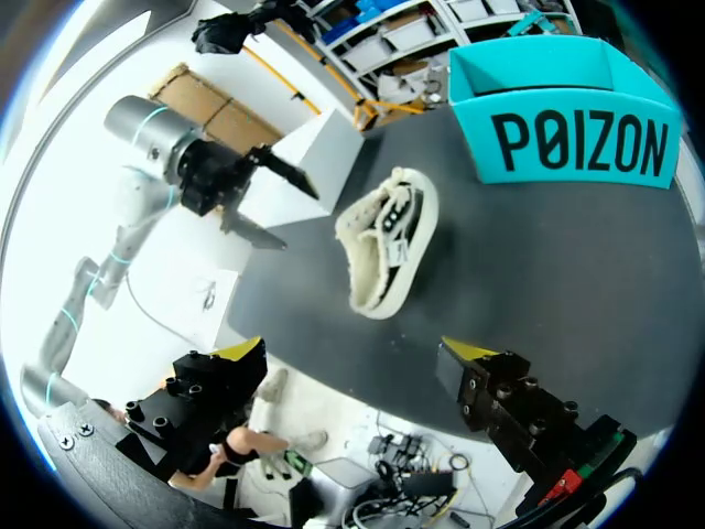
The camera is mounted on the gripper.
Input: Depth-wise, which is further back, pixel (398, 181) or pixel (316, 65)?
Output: Pixel (316, 65)
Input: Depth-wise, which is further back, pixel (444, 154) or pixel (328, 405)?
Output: Pixel (328, 405)
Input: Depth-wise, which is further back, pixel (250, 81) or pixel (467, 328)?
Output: Pixel (250, 81)
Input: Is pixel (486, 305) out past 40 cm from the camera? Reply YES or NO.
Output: NO
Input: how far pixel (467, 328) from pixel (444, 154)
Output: Around 33.8 cm
